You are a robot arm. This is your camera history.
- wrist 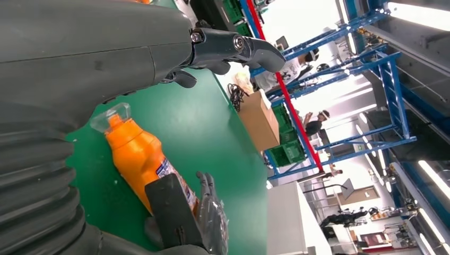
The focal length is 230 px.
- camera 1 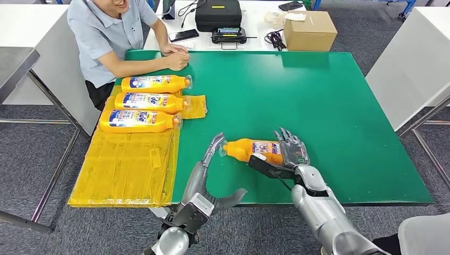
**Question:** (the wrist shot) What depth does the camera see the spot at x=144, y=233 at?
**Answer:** Maybe 0.375 meters.

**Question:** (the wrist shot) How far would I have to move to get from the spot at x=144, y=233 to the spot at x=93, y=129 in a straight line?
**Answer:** ~0.187 meters

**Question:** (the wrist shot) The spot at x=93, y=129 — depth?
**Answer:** About 0.358 meters.

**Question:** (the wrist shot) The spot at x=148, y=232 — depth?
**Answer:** Around 0.374 meters.

